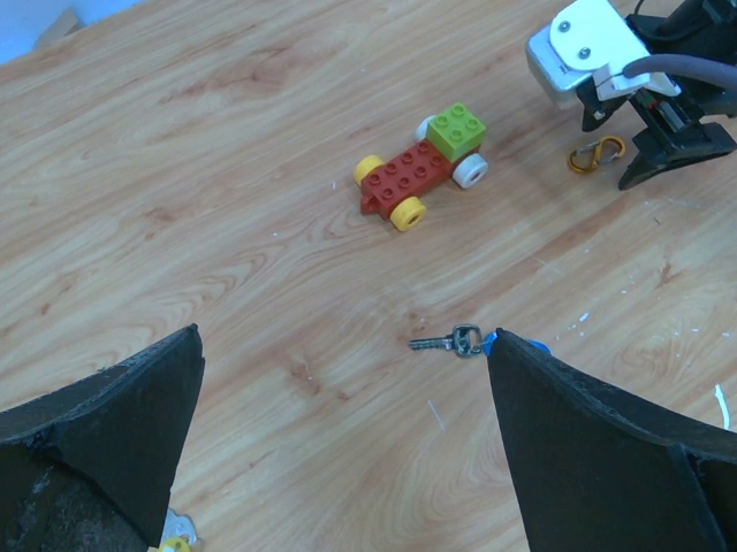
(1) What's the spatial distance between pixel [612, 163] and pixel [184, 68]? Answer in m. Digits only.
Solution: 0.393
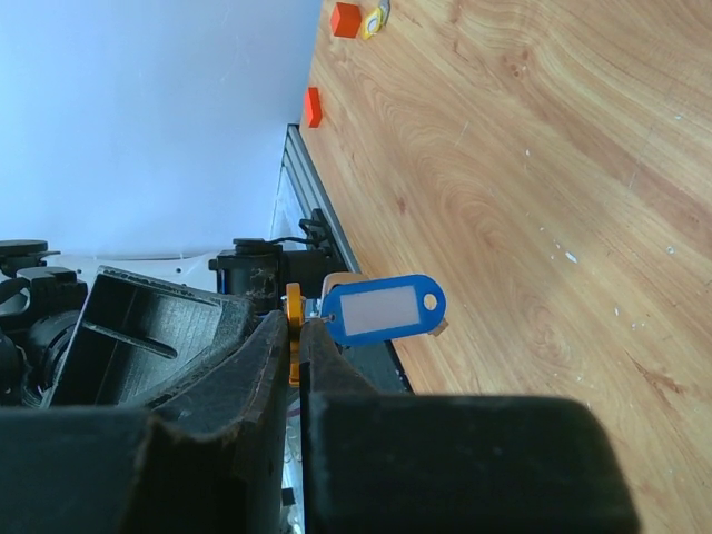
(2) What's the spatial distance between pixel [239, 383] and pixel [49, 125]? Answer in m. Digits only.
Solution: 0.755
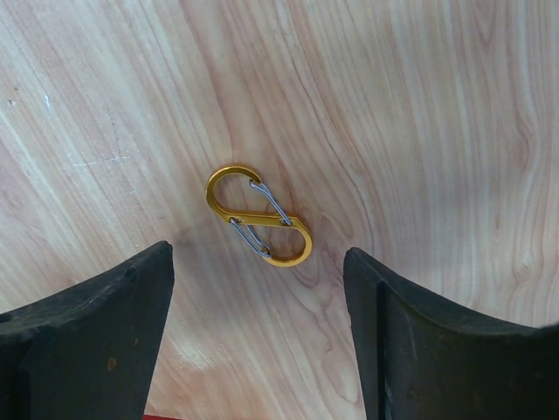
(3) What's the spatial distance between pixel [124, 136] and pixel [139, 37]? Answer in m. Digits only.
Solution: 0.034
